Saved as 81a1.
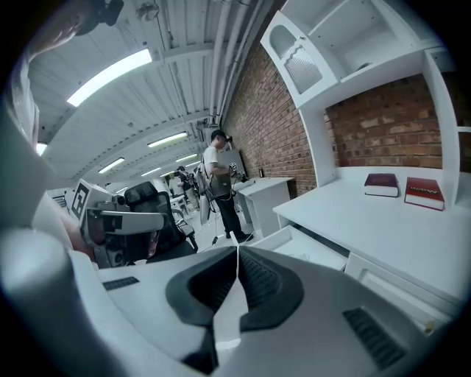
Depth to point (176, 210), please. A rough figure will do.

About 2.1 meters.

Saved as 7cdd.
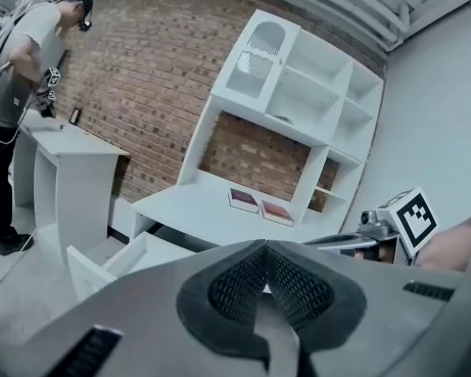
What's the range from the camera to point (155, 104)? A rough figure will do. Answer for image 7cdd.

About 1.0 meters.

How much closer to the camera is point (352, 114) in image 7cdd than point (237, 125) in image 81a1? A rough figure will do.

1.4 meters.

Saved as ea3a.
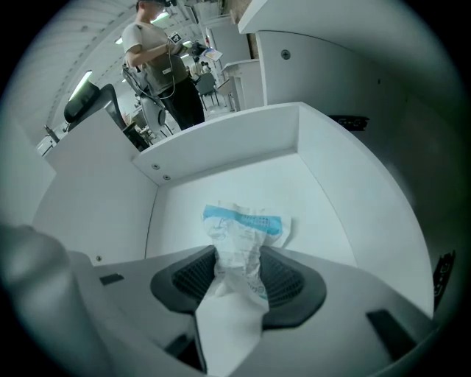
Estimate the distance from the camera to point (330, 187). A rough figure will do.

About 0.1 meters.

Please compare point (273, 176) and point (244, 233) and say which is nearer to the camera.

Point (244, 233).

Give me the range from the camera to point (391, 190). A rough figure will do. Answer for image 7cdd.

About 0.8 meters.

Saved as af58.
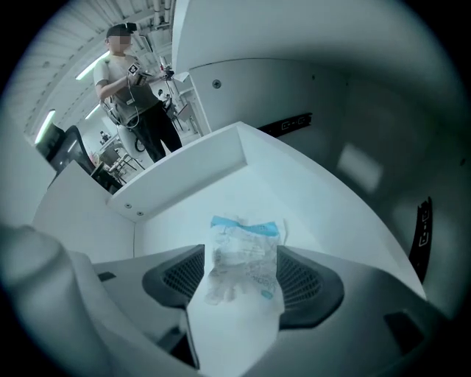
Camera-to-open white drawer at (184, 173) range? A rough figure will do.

About 0.2 meters.

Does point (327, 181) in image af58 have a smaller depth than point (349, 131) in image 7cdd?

Yes.

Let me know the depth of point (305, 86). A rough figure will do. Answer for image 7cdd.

About 0.8 meters.

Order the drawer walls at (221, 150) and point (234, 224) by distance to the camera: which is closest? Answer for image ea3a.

Point (234, 224).

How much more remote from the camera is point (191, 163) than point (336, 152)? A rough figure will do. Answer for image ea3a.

About 0.1 meters.

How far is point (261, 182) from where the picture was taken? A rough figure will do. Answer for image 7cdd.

About 1.1 meters.

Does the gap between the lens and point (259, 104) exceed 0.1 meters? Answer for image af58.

Yes.

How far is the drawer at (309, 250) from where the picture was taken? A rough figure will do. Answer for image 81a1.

About 0.4 meters.

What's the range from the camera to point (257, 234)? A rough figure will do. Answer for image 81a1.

About 1.5 meters.

